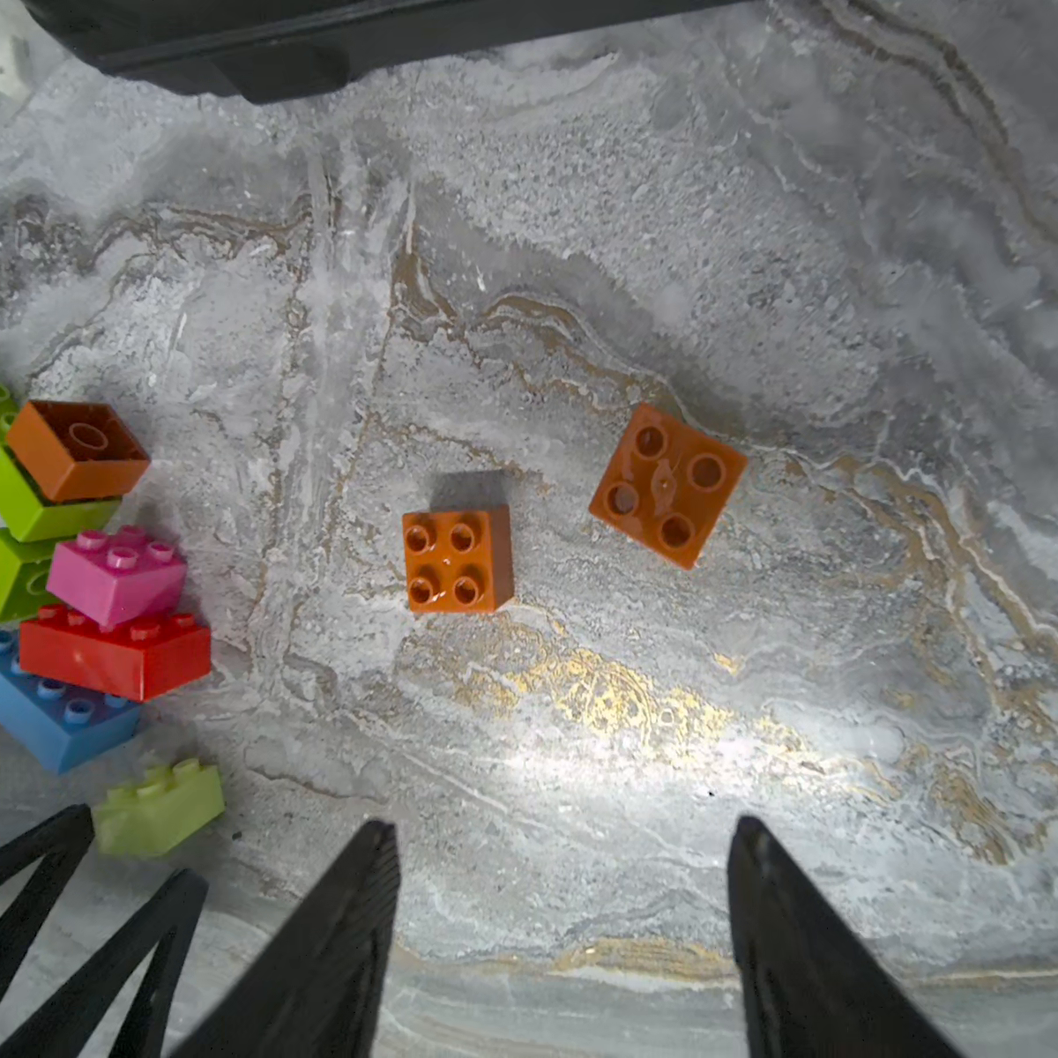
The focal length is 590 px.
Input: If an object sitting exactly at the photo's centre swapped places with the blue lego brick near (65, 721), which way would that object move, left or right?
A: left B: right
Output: A: left
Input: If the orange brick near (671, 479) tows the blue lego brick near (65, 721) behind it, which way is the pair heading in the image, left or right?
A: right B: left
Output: A: right
